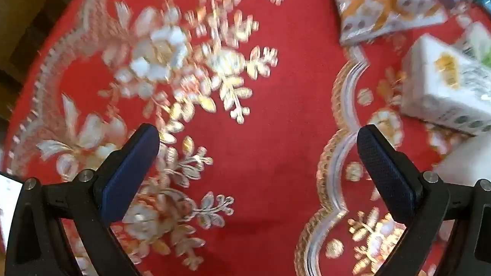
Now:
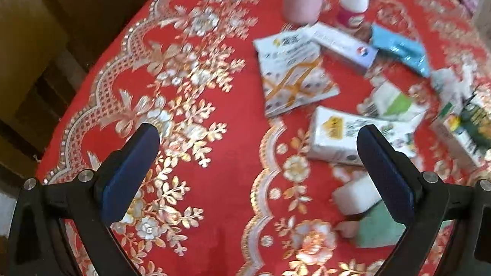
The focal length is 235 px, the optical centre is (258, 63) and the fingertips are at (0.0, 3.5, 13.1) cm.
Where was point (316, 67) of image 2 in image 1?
out of view
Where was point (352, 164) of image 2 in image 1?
[455, 128]
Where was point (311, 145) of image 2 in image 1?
[413, 94]
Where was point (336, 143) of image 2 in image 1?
[452, 95]
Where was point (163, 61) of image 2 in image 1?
out of view
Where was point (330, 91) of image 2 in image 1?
[433, 16]
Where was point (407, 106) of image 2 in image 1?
out of view
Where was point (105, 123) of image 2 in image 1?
[91, 52]
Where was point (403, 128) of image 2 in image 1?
out of view
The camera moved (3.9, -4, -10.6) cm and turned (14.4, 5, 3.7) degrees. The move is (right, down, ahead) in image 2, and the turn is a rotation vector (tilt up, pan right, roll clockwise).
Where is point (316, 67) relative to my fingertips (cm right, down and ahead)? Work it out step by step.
In image 1: out of view, so can't triangulate
Depth by eye ~ 27.7 cm
Right of the camera ~ 7.1 cm
Down from the camera ~ 0.5 cm
From the fingertips = (right, down, depth) - fingertips = (7.1, 0.5, 27.7) - (0.0, 3.5, 13.1) = (7.1, -3.0, 14.6) cm
Between the fingers? no
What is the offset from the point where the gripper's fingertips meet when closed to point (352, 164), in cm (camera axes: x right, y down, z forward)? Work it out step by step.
In image 1: (455, 128)
Lens distortion: too large to triangulate
Depth by eye ~ 23.5 cm
Right of the camera ~ 10.8 cm
Down from the camera ~ 11.4 cm
From the fingertips = (right, down, depth) - fingertips = (10.8, 11.4, 23.5) - (0.0, 3.5, 13.1) = (10.8, 7.9, 10.4) cm
Between the fingers? no
